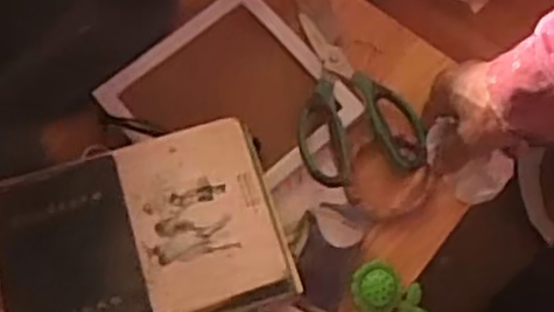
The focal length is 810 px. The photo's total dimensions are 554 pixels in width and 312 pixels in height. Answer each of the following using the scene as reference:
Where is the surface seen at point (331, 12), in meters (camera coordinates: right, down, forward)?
(0.052, -0.136, 0.762)

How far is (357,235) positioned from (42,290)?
258 mm

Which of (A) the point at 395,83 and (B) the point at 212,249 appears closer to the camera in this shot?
(B) the point at 212,249

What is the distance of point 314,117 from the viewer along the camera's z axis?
0.71 meters

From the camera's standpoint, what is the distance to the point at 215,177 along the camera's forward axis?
63.6 cm

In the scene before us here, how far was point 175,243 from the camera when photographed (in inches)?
24.24

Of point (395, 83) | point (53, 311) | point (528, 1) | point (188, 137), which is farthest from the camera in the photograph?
point (528, 1)

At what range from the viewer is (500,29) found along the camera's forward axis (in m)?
0.90

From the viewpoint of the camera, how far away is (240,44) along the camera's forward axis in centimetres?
76.5

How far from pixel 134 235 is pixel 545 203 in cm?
87.0

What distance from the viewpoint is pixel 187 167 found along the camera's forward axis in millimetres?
638

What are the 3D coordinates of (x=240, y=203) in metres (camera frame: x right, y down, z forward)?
(-0.027, 0.036, 0.627)

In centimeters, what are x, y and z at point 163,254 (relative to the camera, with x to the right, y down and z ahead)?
(-8.3, 7.2, 61.2)

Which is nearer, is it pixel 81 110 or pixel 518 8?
pixel 81 110

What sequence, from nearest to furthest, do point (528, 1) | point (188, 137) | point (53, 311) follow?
point (53, 311)
point (188, 137)
point (528, 1)

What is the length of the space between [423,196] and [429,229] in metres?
0.03

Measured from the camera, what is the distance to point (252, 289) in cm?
60.7

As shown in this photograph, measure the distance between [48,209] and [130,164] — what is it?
0.07 meters

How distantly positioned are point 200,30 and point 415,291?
30.9 cm

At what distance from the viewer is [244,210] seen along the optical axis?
0.62 m

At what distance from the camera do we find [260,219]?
622 millimetres

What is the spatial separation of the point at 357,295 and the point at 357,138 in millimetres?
140
